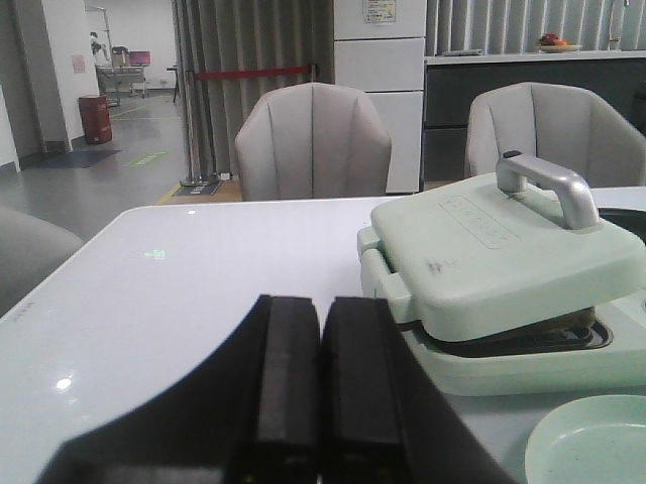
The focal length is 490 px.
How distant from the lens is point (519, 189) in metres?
0.481

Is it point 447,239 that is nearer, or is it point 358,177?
point 447,239

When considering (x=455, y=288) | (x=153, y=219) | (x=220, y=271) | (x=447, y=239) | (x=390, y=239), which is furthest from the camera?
(x=153, y=219)

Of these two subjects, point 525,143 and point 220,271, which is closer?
point 220,271

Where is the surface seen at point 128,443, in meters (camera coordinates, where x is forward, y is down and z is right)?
(0.062, 0.028, -0.024)

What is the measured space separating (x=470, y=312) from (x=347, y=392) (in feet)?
0.929

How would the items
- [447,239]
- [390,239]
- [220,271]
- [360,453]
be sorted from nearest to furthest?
[360,453] → [447,239] → [390,239] → [220,271]

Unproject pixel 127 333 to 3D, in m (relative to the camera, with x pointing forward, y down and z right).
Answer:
(0.516, 0.118, -0.203)

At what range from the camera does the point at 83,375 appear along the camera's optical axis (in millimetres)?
450

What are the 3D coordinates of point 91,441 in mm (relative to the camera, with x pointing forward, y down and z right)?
(62, 27, -29)

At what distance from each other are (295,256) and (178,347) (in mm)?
239

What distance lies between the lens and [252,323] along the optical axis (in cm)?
10.1

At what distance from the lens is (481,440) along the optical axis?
0.360 m

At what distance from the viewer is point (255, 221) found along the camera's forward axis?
836 mm

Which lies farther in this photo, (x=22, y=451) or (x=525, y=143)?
(x=525, y=143)

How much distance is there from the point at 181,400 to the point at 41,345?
50.9 cm

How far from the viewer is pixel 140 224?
838 millimetres

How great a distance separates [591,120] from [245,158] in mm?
986

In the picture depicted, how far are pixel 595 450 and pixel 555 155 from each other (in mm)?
1189

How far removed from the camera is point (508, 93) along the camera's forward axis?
4.531 feet

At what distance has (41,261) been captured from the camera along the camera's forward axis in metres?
0.703

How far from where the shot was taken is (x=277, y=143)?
1.606 metres

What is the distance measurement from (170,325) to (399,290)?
265 mm
